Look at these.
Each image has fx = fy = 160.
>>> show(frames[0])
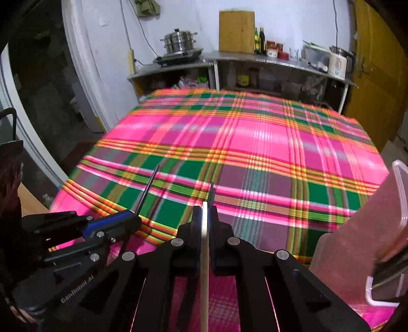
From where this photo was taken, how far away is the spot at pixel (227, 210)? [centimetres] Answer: 19 centimetres
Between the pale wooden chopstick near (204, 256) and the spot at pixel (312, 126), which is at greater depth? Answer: the spot at pixel (312, 126)
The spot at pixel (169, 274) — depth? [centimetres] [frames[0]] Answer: 6 centimetres
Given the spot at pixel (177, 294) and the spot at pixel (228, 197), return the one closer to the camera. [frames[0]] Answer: the spot at pixel (177, 294)
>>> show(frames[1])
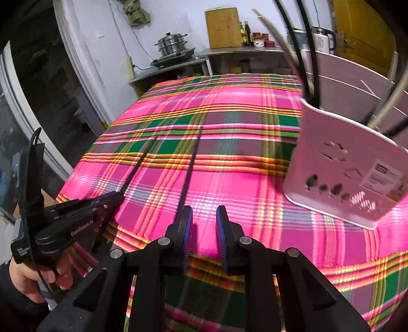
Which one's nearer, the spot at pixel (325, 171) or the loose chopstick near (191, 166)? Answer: the spot at pixel (325, 171)
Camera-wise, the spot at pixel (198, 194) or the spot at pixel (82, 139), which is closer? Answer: the spot at pixel (198, 194)
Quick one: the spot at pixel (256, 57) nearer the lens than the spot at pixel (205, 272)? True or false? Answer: false
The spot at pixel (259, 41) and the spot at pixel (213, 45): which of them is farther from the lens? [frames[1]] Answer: the spot at pixel (213, 45)
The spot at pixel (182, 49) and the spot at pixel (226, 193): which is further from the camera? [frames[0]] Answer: the spot at pixel (182, 49)
